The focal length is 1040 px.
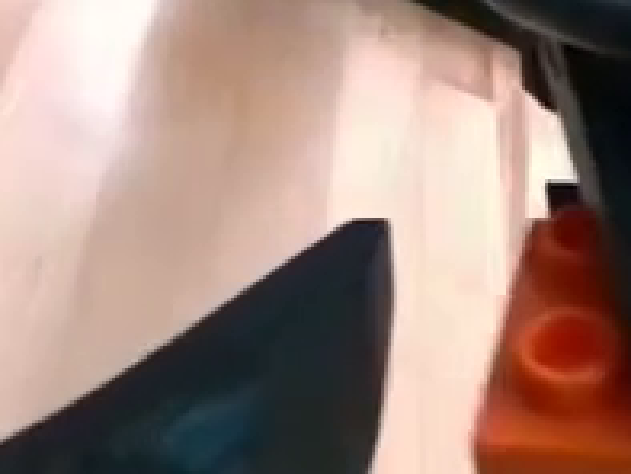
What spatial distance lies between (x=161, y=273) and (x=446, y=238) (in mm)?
146

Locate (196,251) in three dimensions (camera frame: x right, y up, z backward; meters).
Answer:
(-0.044, -0.005, -0.425)

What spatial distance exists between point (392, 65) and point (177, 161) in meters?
0.157

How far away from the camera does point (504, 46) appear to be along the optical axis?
0.619 metres

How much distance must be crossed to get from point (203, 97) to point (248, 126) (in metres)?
0.023

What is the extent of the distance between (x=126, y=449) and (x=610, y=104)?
0.180 ft

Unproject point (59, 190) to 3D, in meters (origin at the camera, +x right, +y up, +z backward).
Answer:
(-0.094, 0.019, -0.413)

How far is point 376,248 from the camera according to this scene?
0.320ft

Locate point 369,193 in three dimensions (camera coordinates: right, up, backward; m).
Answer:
(0.027, 0.020, -0.489)

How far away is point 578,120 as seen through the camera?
97mm

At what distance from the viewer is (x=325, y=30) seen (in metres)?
0.545

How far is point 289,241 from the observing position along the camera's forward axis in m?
0.450

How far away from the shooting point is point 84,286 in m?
0.395

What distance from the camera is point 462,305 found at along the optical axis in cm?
47.4

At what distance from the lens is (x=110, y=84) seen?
0.455 metres

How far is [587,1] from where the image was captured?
0.299 ft

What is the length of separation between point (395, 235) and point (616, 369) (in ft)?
1.291

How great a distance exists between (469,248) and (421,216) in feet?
0.092
